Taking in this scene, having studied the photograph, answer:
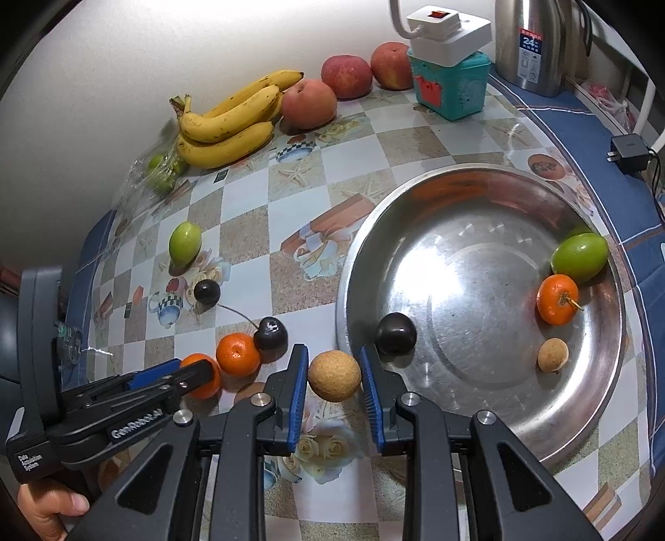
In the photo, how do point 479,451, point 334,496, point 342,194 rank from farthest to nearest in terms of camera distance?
1. point 342,194
2. point 334,496
3. point 479,451

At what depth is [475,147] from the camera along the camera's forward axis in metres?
0.213

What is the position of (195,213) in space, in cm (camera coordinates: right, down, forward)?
(-18.7, -10.0, 30.4)

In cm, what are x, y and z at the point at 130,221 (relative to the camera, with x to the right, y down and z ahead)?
(-40.8, -13.1, 38.8)

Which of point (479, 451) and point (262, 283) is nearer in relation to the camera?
point (479, 451)

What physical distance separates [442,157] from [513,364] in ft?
0.670

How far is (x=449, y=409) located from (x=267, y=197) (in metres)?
0.267

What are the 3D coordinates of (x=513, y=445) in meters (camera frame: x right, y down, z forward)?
(0.056, 0.049, 0.051)

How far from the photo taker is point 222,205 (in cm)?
28.6

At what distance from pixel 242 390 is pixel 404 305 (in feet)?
0.509

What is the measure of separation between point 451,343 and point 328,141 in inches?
10.14

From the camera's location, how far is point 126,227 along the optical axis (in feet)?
1.275

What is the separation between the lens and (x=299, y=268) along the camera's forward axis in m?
0.225

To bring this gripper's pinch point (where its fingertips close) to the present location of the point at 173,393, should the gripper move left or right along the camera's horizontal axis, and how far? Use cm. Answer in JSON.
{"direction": "left", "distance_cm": 9.2}

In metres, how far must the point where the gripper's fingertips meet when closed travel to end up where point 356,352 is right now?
0.033

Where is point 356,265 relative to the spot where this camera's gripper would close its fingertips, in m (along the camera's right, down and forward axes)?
(0.016, -0.051, 0.047)

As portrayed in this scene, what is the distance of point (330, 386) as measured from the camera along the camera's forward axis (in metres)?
0.111

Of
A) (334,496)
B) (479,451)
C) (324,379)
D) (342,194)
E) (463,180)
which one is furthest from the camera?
(342,194)

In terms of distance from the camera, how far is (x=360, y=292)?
17.7 centimetres

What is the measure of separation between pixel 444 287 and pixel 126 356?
0.405 meters

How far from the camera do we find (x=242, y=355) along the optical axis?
185mm

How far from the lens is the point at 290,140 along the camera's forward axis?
297 millimetres

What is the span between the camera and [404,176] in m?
0.224

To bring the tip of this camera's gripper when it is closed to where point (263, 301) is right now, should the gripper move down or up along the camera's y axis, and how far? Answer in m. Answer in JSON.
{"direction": "up", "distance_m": 0.022}

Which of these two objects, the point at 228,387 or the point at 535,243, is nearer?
the point at 535,243

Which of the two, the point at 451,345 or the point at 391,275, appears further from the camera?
the point at 391,275

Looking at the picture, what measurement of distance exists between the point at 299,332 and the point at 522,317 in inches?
7.09
